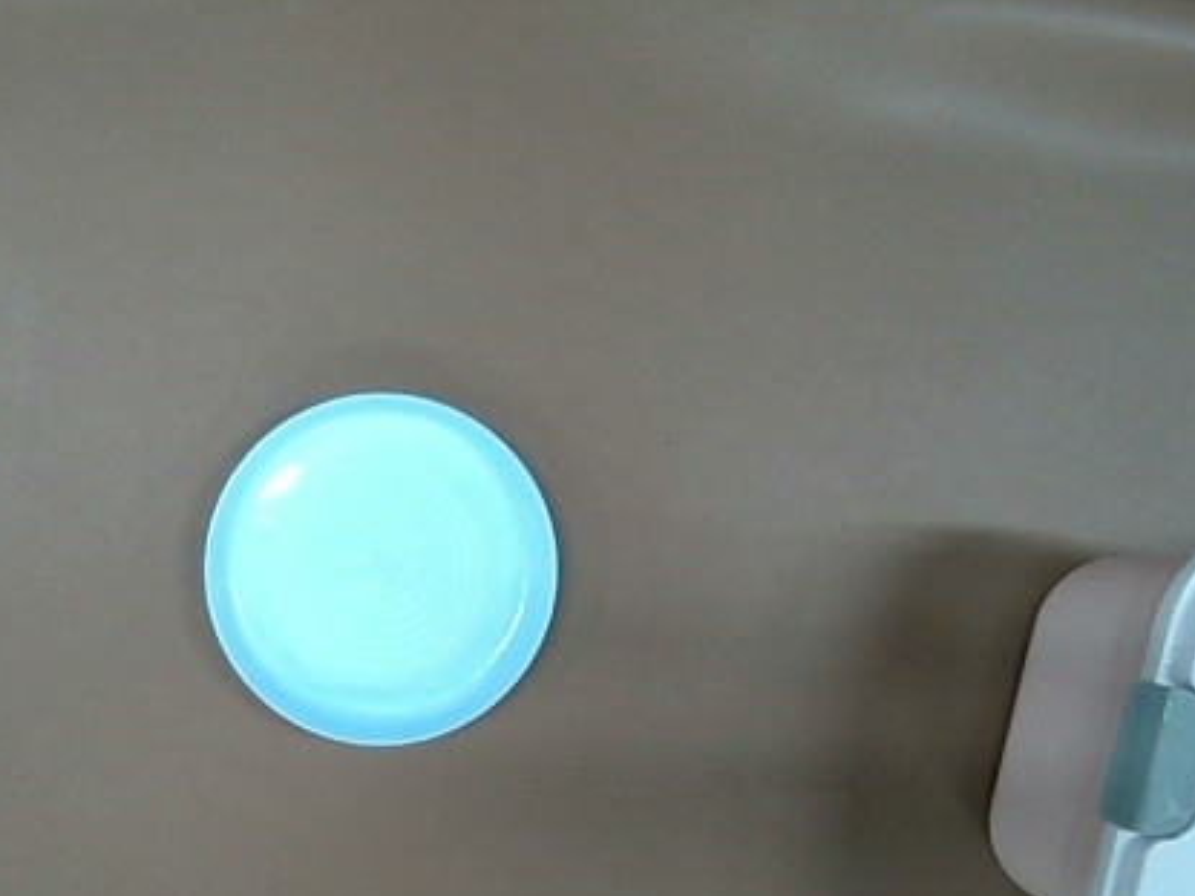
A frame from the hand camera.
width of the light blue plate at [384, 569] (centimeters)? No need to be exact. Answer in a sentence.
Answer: The true width of the light blue plate at [384, 569] is 19 centimetres.
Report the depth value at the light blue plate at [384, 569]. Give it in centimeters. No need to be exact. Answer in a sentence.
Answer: From the viewpoint of this photo, the light blue plate at [384, 569] is 60 centimetres away.
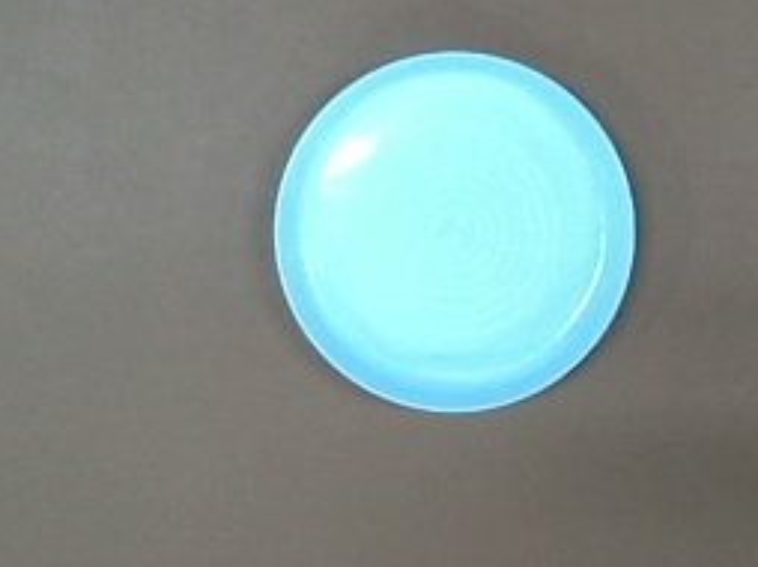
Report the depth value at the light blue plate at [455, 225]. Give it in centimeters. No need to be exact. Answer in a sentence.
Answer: From the viewpoint of this photo, the light blue plate at [455, 225] is 61 centimetres away.
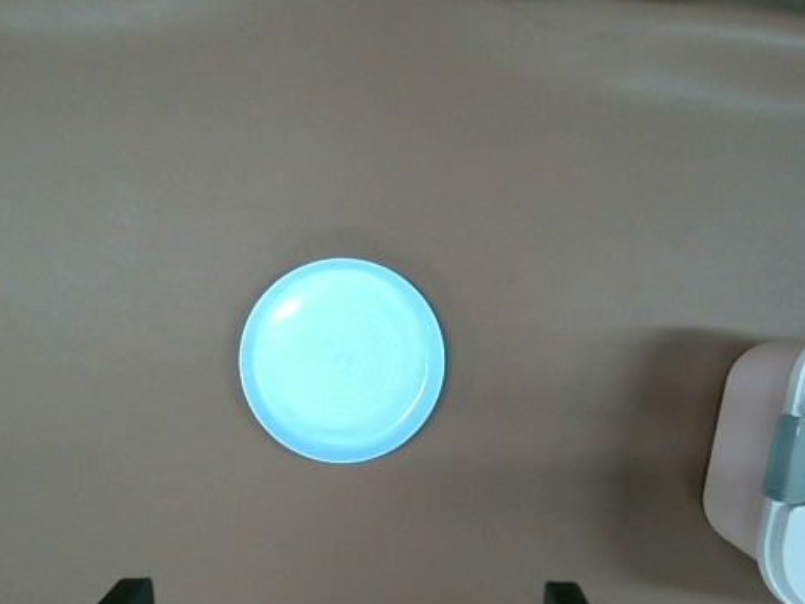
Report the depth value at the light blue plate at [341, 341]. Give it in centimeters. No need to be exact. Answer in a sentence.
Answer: From the viewpoint of this photo, the light blue plate at [341, 341] is 61 centimetres away.
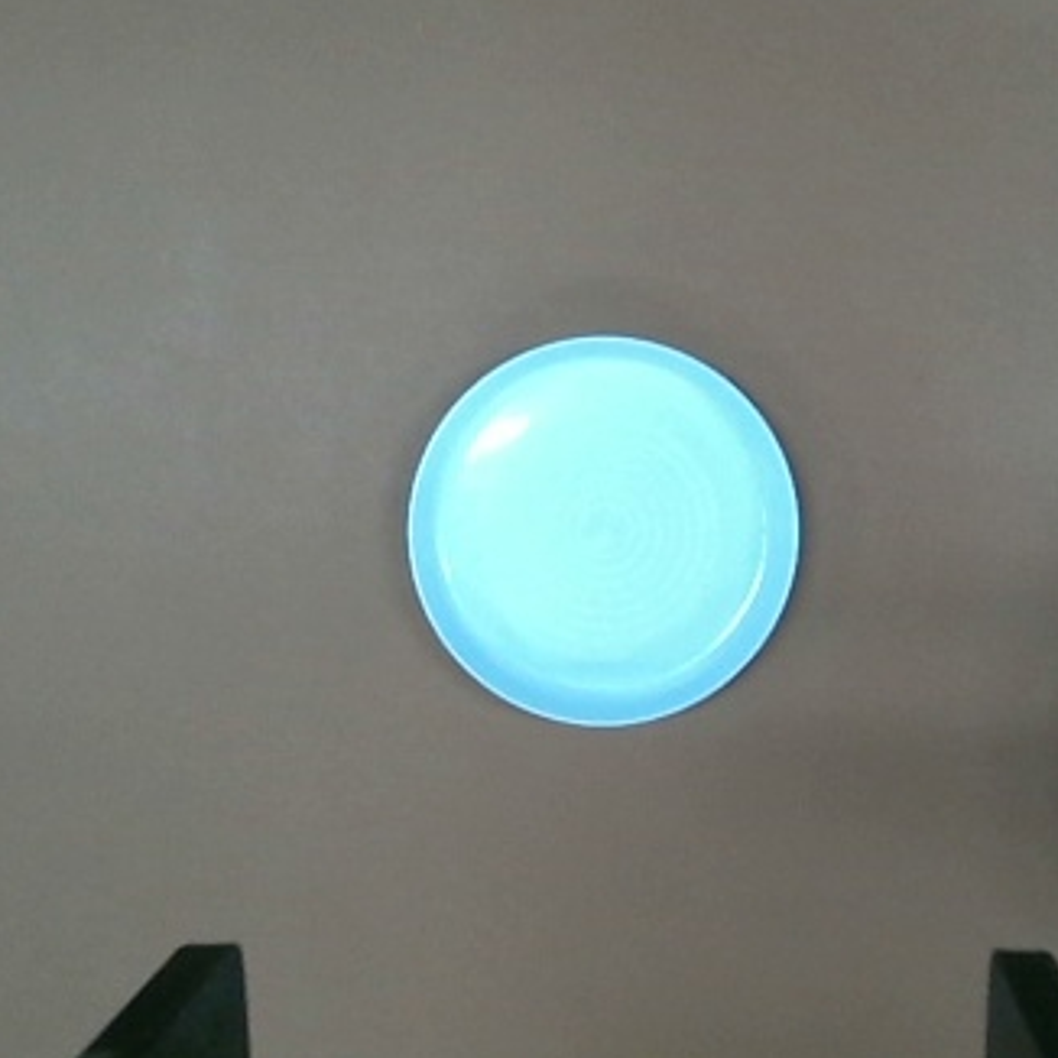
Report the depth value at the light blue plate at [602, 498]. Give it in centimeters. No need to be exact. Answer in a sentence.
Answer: From the viewpoint of this photo, the light blue plate at [602, 498] is 61 centimetres away.
